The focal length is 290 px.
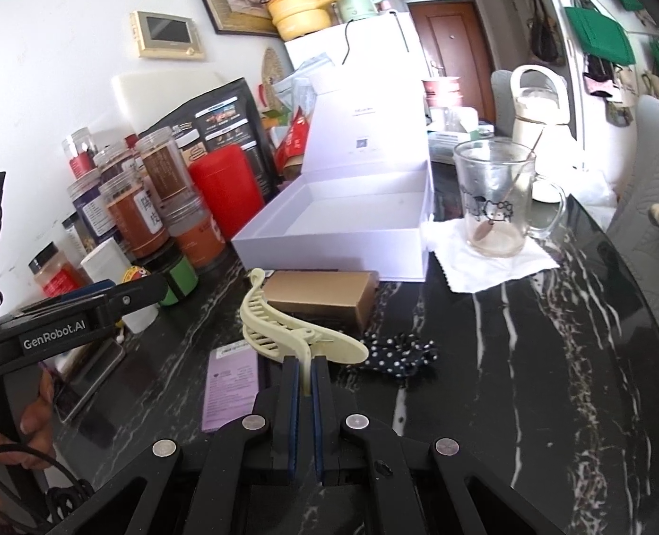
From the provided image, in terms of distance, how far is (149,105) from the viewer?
0.480 meters

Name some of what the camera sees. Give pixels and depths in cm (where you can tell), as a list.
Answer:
- hair clip (282, 328): 12.8 cm
- glass mug (498, 200)
- gold case (325, 294): 24.4 cm
- box (334, 242): 29.2 cm

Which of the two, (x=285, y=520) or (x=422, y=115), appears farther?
(x=422, y=115)

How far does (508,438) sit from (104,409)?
0.392 m

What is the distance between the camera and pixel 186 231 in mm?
384

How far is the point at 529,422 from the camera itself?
0.456ft

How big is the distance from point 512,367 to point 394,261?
149 millimetres

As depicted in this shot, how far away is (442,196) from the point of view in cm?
42.8

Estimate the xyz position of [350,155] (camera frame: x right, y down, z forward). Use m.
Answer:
(0.037, -0.190, 0.468)

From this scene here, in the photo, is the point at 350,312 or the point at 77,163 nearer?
the point at 350,312

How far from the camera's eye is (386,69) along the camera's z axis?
47.5 cm

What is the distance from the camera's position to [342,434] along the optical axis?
0.228 ft

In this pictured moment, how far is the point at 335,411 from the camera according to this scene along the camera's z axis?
3.14 inches

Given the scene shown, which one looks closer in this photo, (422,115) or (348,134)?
(422,115)

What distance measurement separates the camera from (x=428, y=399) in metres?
0.181

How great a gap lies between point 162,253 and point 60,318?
27.6 centimetres

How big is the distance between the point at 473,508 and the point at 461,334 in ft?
0.634

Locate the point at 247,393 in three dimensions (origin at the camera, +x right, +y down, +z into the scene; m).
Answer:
(-0.063, 0.097, 0.204)
